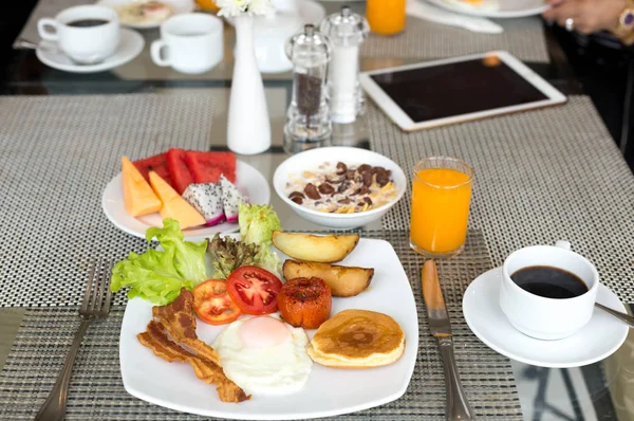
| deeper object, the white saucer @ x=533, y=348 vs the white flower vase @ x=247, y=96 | the white flower vase |
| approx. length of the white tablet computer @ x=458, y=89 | 0.23 m |
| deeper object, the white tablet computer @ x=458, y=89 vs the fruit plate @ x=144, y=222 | the white tablet computer |
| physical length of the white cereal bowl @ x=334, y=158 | 0.14 m |
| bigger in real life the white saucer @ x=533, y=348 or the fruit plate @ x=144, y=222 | the fruit plate |
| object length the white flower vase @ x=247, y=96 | 0.15 m |
